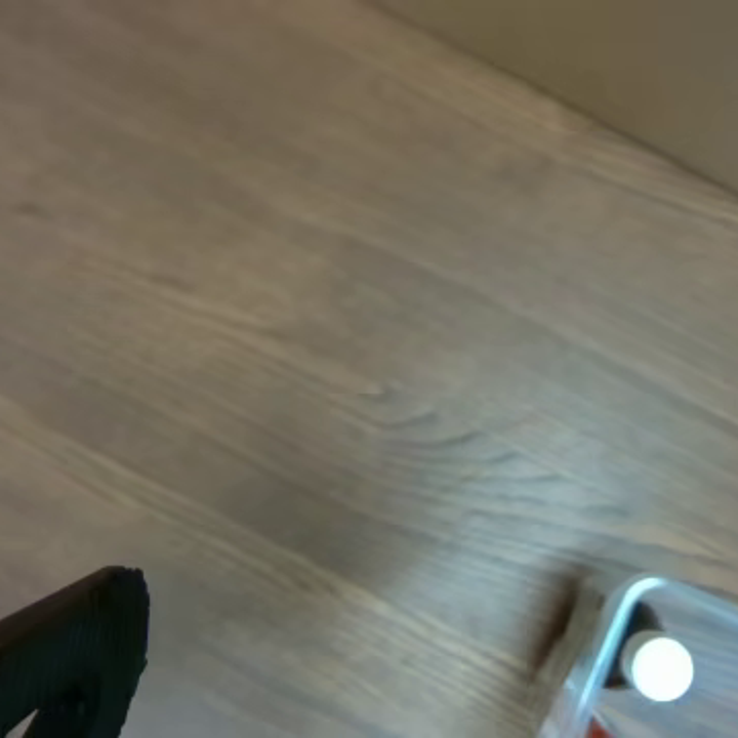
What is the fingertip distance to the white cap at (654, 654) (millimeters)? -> 272
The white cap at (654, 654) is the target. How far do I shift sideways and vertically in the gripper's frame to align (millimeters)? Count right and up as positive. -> 94, -197
